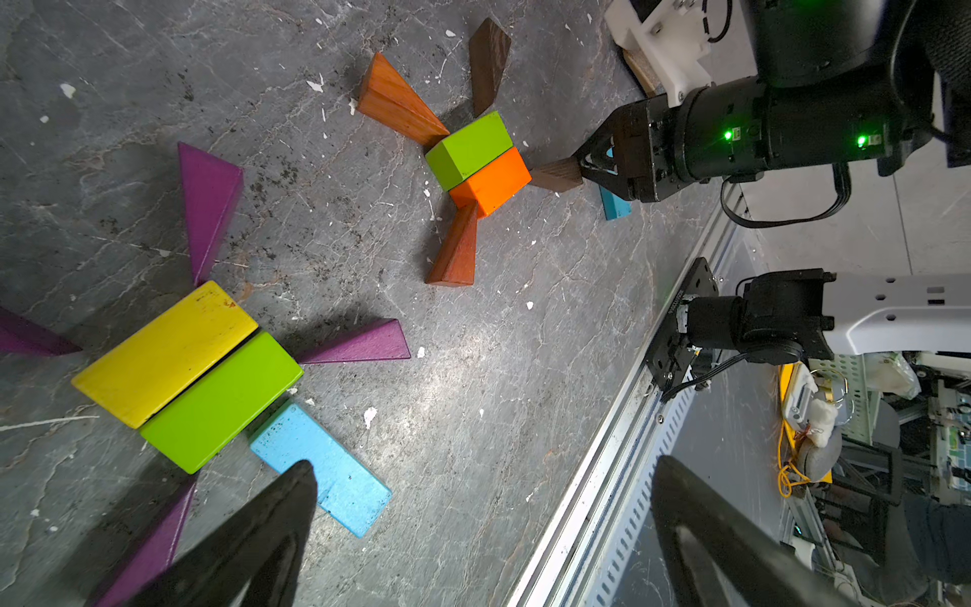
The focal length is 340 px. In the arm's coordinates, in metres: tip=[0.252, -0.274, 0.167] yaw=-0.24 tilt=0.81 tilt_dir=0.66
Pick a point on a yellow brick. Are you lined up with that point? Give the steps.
Yellow brick: pixel (163, 353)
Going straight down, the gripper lands at: (354, 401)
Gap right in the image ≈ -0.090 m
Gap up in the image ≈ 0.031 m
Image right, in the arm's axes = (cos(yaw), sin(yaw)) = (cos(-0.24), sin(-0.24)) = (0.971, -0.238)
Image up, in the arm's axes = (-sin(yaw), cos(yaw)) = (0.238, 0.971)
Move = gap right * image right + gap up * image up = -0.090 * (0.971, -0.238) + 0.031 * (0.238, 0.971) = (-0.080, 0.052) m
Goal = tip + move = (0.252, -0.274) + (-0.080, 0.052) = (0.172, -0.222) m
Length of the move = sqrt((-0.080)^2 + 0.052^2) = 0.095 m
Lined up (within 0.02 m)? 0.095 >= 0.02, so no
